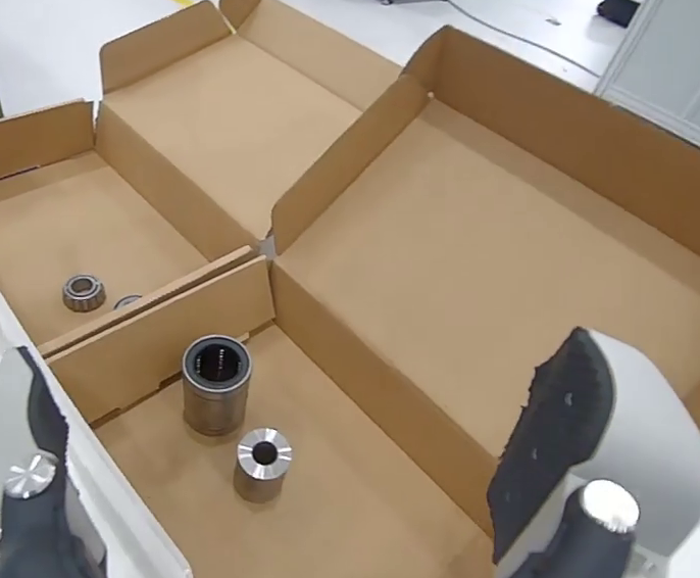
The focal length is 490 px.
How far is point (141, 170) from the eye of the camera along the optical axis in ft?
1.752

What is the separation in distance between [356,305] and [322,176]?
111 millimetres

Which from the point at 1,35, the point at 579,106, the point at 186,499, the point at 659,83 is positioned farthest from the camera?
the point at 659,83

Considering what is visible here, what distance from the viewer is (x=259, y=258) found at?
425 millimetres

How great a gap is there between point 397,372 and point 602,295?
0.154 m

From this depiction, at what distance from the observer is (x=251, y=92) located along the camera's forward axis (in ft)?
1.870

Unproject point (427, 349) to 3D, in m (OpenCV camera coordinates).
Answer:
(0.056, 0.046, 0.370)

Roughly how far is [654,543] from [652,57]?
2.903 metres

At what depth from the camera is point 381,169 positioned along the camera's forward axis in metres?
0.427

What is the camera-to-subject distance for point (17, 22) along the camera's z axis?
1.967 meters

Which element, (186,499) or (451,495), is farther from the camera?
(451,495)

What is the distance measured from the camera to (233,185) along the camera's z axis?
484 mm

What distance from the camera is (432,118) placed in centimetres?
43.0

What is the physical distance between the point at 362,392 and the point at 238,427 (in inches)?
4.17

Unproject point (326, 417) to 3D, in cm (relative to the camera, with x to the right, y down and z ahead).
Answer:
(-2.2, 10.8, 40.5)

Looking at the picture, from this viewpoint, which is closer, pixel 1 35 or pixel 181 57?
pixel 181 57

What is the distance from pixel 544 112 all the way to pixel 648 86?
2.568 meters

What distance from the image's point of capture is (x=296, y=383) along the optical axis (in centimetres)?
42.1

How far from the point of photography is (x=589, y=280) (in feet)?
1.185

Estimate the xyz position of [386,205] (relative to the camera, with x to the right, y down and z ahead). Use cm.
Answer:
(2.8, -6.8, 41.7)

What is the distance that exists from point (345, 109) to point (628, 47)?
248.8 cm

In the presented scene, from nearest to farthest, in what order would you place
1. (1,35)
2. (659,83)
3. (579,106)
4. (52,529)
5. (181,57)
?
(52,529)
(579,106)
(181,57)
(1,35)
(659,83)
